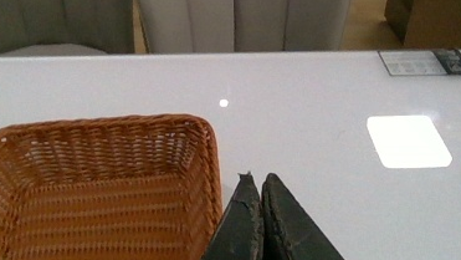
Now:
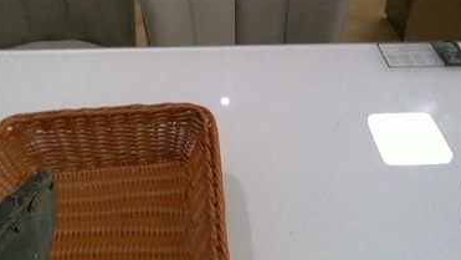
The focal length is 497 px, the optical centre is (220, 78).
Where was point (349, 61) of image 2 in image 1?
[350, 69]
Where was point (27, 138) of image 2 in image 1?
[22, 150]
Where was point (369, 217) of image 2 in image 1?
[371, 231]
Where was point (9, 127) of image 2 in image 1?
[3, 139]
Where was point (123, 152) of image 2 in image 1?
[120, 164]
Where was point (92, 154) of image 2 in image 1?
[88, 166]
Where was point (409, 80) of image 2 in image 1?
[410, 88]
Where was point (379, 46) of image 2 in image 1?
[380, 54]
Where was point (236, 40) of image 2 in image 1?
[235, 46]
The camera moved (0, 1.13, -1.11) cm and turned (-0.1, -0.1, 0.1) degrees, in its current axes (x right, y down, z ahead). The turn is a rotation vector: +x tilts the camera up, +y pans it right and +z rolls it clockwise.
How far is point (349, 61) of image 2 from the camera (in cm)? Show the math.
Match in image 1: (350, 69)
Lens distortion: small
Without the rotation = (350, 69) rotated by (0.1, 0.1, -0.1) degrees = (351, 68)
Parallax in y = 68 - 61 = 7 px, too small to triangulate
Estimated depth ≈ 82.1 cm
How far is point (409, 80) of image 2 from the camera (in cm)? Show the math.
Match in image 1: (410, 88)
Lens distortion: small
Without the rotation = (410, 88) rotated by (0.1, 0.1, -0.1) degrees = (411, 87)
Parallax in y = 87 - 80 = 7 px, too small to triangulate
Estimated depth ≈ 77.5 cm
